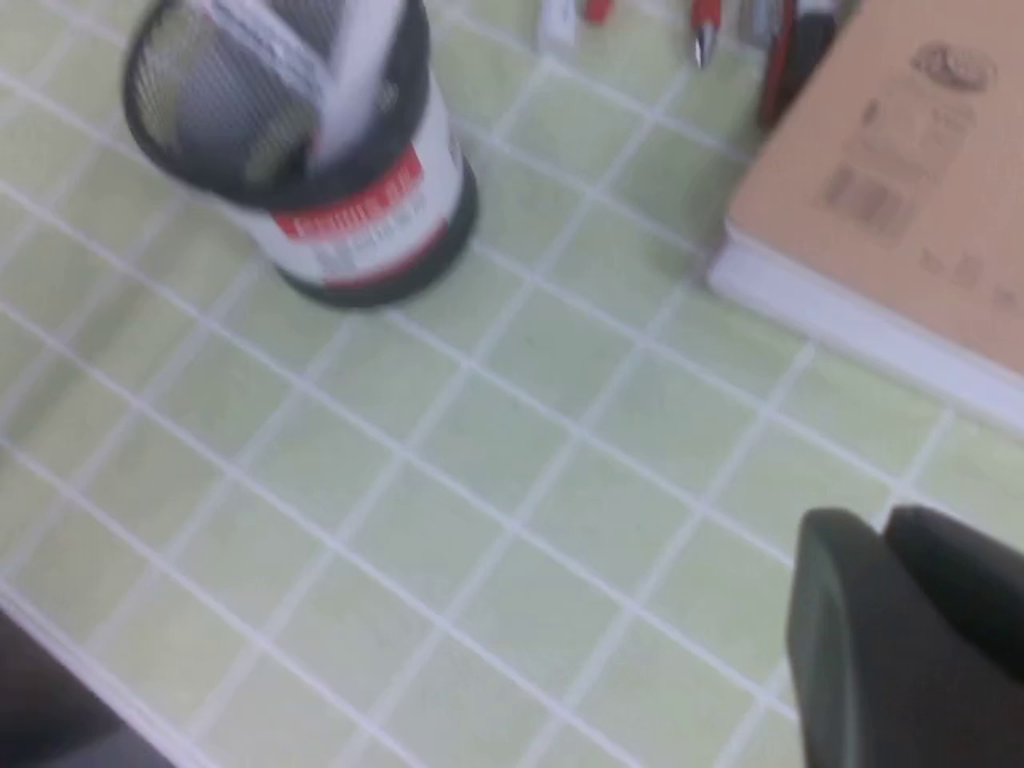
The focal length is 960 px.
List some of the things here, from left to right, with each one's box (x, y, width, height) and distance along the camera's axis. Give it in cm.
1. black mesh pen holder: [123, 0, 354, 307]; 29.4 cm
2. brown notebook: [710, 0, 314, 429]; 30.1 cm

